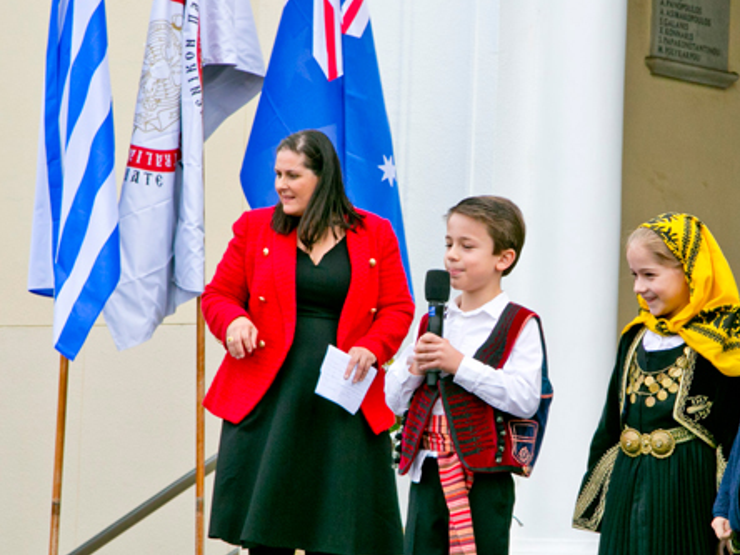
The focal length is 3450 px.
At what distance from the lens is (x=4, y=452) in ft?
67.6

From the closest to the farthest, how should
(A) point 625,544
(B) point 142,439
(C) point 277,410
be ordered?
(A) point 625,544 → (C) point 277,410 → (B) point 142,439

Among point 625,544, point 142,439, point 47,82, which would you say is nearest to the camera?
point 625,544

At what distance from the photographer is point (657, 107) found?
60.8ft

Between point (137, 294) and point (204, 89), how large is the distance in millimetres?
1303

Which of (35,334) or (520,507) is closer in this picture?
(520,507)

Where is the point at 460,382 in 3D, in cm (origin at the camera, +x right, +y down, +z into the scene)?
(21, 24, 787)

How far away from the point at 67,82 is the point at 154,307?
1036mm

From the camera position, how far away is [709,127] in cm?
1907

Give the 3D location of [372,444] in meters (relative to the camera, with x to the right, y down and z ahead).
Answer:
(0.01, 0.54, 11.20)

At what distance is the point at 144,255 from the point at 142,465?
5.57 metres

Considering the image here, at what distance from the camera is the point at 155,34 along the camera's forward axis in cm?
1438

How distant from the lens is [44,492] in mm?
20263

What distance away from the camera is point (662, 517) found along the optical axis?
789 cm

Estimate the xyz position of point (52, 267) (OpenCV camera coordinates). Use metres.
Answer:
(-1.37, -0.04, 14.93)

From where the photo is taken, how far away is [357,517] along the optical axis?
1101 cm

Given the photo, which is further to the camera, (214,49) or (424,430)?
(214,49)

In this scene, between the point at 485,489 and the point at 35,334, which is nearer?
the point at 485,489

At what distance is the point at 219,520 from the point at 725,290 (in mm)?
3454

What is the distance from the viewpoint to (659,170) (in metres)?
18.5

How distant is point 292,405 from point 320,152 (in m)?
0.82

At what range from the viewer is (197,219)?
14279 mm

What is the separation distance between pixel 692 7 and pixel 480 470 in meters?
11.0
